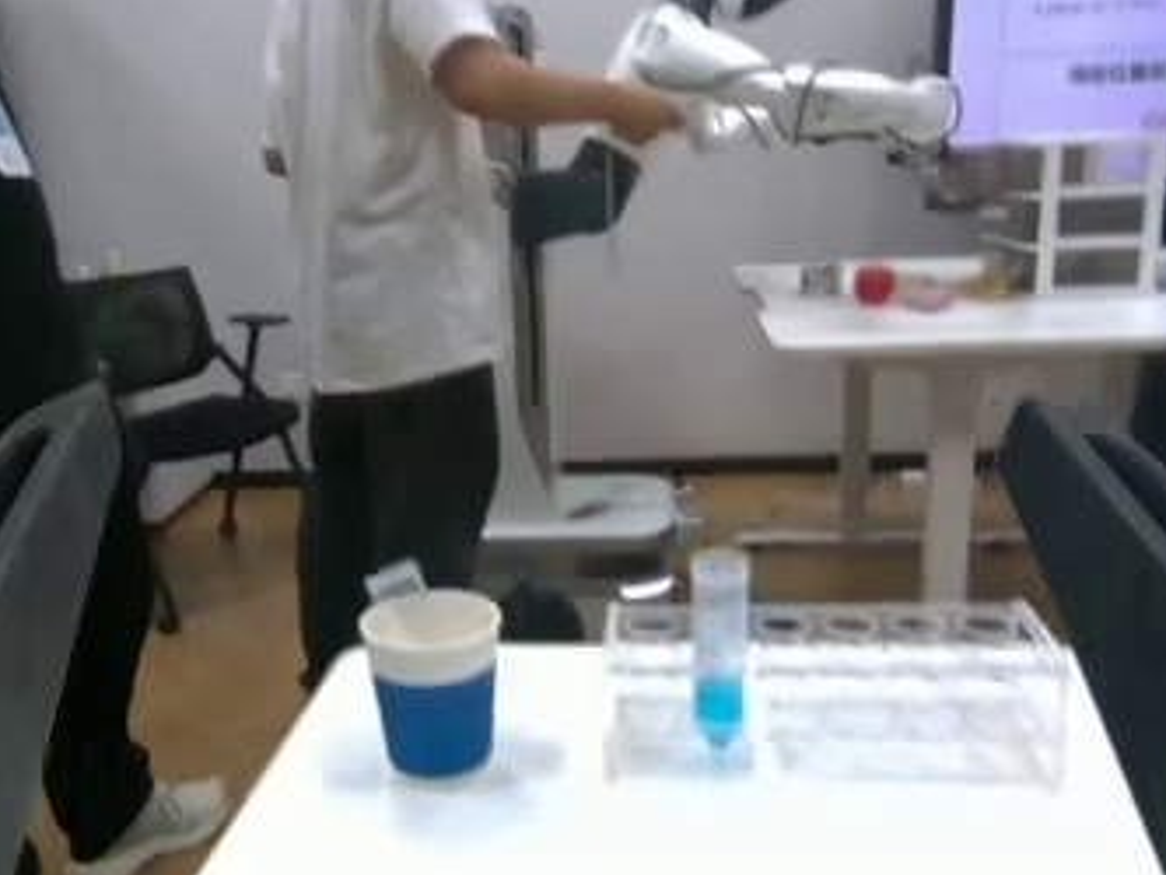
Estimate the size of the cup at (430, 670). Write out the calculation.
Actual span ~ 10.0 cm
Endpoints: (430, 593), (430, 775)
Span in pixels = 775 - 593 = 182 px
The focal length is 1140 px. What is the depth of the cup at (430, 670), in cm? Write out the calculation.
Depth = focal length * actual span / span in pixels = 1140 * 10.0 / 182 = 62.6 cm
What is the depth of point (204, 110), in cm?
354.5
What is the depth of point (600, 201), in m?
2.130
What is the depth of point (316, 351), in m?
1.755
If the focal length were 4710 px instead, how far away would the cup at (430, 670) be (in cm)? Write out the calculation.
Depth = focal length * actual span / span in pixels = 4710 * 10.0 / 182 = 258.8 cm
